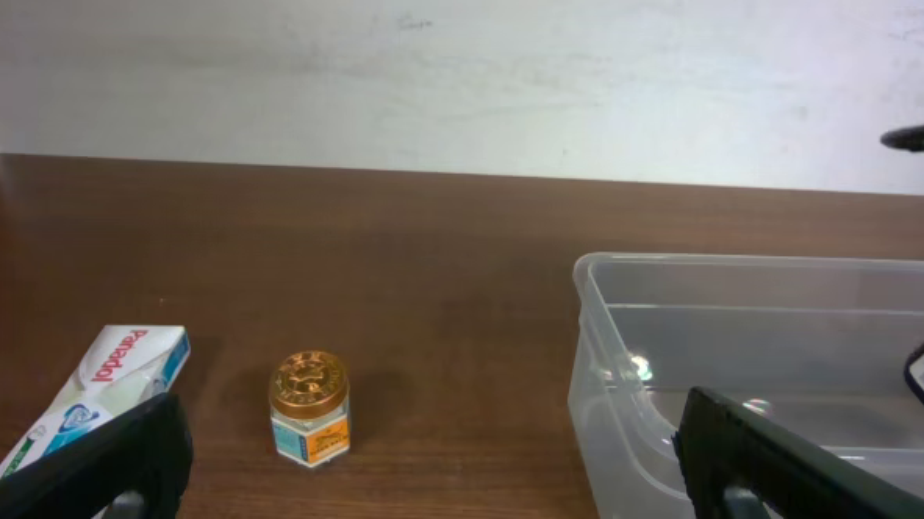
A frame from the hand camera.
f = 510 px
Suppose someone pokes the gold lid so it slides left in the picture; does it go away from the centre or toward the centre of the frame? away from the centre
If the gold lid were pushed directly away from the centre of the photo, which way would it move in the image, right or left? left
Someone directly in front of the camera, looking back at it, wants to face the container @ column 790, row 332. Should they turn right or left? left
